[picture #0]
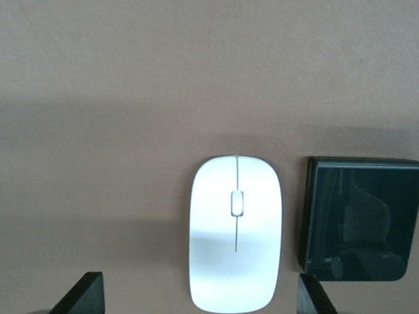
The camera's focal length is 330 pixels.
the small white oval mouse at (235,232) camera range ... 0.19m.
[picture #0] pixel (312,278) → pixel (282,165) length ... 0.09m.
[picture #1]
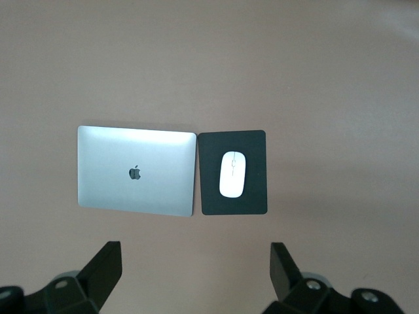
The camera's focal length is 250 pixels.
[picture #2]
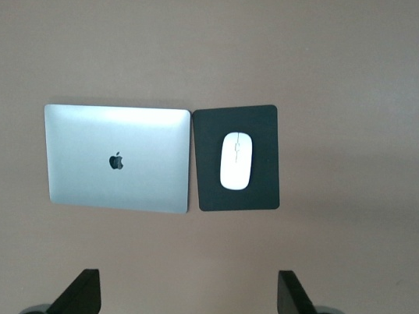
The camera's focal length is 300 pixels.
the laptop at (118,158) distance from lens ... 0.62m.
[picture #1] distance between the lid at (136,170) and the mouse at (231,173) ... 0.24m.
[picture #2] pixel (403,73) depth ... 0.56m.
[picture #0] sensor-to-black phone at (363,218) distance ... 0.21m.
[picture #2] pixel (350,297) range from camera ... 0.62m.
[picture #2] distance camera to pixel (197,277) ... 0.65m.
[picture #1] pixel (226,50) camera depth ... 0.60m.
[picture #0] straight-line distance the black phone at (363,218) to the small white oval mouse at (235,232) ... 0.08m.
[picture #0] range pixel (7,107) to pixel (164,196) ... 0.11m.
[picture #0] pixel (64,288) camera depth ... 0.23m.
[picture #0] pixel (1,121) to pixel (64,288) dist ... 0.12m.
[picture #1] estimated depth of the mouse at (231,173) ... 0.62m.
